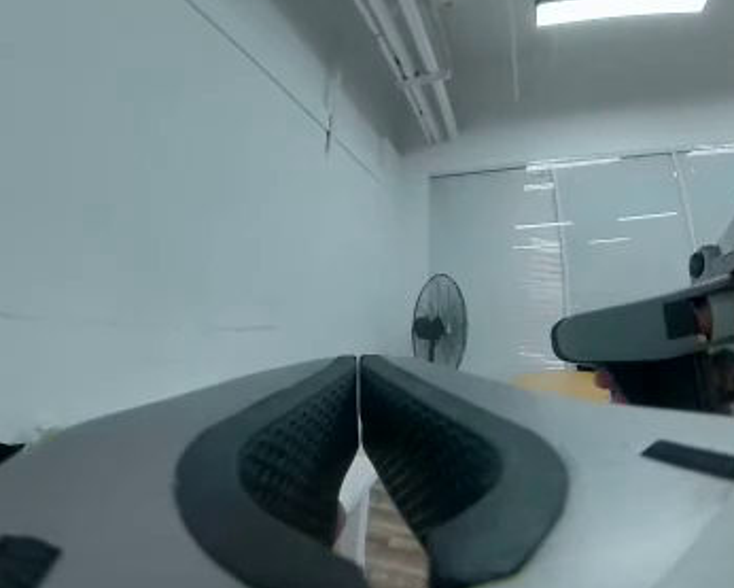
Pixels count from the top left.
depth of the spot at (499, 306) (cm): 261.6
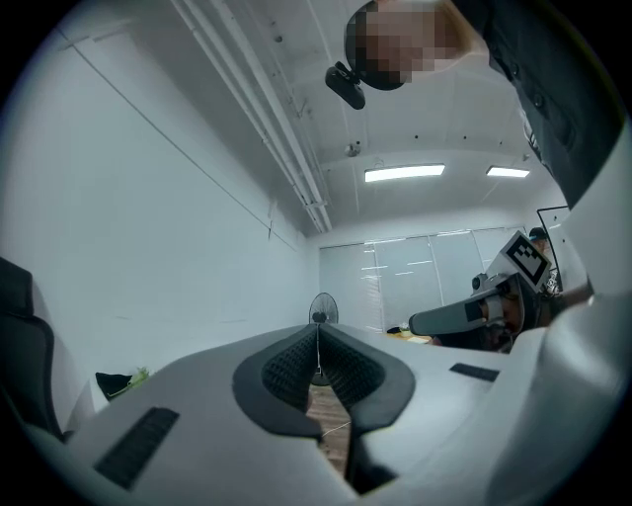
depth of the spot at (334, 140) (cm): 219.8
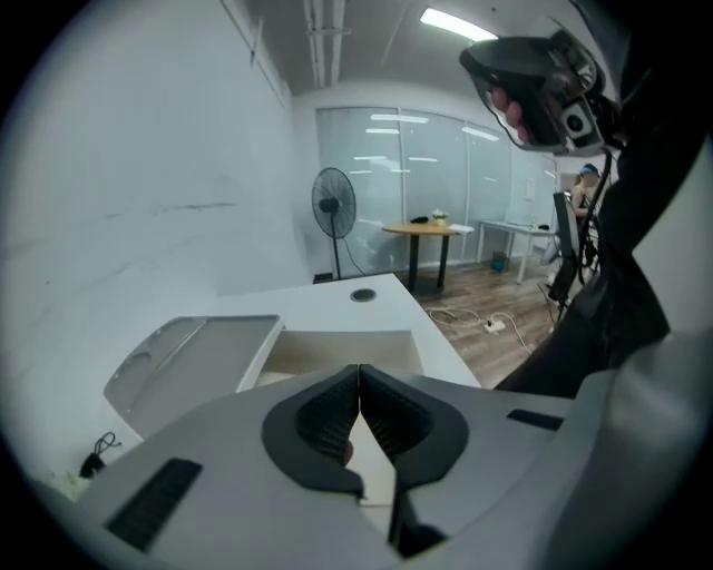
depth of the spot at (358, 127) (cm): 173.9
